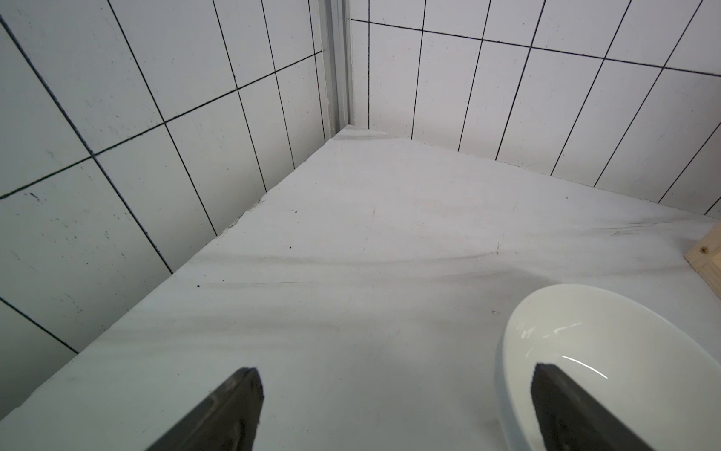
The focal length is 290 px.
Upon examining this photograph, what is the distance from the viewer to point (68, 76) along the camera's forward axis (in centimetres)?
22.6

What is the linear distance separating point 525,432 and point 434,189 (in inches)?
11.61

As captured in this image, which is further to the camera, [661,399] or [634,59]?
[634,59]

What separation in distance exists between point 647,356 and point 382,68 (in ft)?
1.35

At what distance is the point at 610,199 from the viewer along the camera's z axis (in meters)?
0.33

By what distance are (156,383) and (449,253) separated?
0.24 meters

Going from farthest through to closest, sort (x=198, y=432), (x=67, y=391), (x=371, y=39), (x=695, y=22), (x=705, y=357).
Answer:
(x=371, y=39) > (x=695, y=22) > (x=67, y=391) > (x=705, y=357) > (x=198, y=432)

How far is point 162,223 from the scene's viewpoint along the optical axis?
12.02 inches

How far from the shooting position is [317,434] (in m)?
0.18

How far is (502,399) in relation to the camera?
8.1 centimetres

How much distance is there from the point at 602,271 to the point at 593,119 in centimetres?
18.9

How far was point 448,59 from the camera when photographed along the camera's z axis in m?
0.37

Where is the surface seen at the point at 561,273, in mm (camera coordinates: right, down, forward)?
(187, 41, 251)

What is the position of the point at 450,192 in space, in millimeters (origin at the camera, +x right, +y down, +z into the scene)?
(111, -38, 339)

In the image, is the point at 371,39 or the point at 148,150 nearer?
the point at 148,150

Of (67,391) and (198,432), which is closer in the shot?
(198,432)

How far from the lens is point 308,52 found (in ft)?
1.31

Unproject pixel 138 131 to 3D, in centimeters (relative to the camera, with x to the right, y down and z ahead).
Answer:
(-19.3, -7.8, 26.8)

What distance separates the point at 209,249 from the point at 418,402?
0.22 meters

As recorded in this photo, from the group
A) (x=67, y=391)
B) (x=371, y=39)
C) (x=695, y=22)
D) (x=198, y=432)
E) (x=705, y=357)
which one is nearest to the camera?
(x=198, y=432)

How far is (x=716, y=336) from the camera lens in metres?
0.21

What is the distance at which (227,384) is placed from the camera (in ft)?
0.27

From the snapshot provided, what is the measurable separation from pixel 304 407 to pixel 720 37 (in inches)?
18.77
